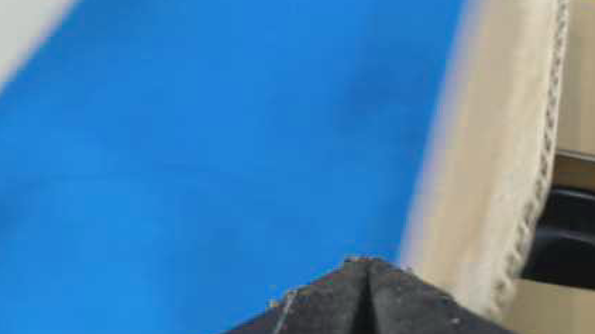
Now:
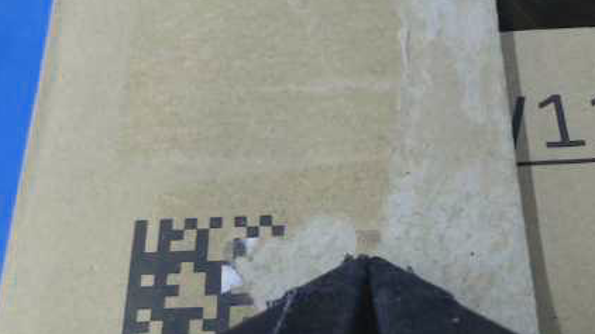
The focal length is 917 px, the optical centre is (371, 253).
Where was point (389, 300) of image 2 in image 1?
on the gripper
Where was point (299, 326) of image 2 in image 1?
on the gripper
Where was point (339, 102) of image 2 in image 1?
out of view
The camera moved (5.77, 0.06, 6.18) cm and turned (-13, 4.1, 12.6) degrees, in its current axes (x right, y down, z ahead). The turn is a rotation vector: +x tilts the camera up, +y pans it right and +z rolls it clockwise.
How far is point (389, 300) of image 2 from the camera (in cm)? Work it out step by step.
In image 1: it moves with the camera, so can't triangulate
Depth by eye ≈ 13.6 cm
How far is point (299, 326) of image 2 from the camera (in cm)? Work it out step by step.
In image 1: it moves with the camera, so can't triangulate
Depth by eye ≈ 12.2 cm
